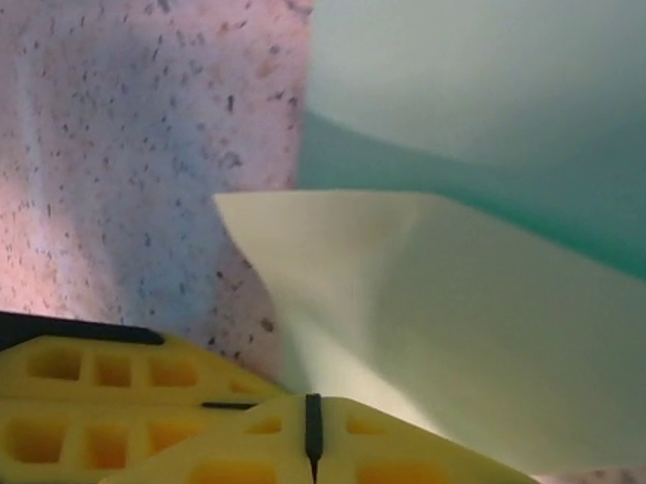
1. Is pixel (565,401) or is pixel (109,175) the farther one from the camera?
pixel (109,175)
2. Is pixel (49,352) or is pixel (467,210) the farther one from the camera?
pixel (49,352)
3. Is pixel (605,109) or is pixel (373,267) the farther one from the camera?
pixel (373,267)
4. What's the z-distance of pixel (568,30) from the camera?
about 7.3 centimetres
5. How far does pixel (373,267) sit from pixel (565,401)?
about 3.6 centimetres
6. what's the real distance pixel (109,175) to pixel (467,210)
about 10.8 centimetres
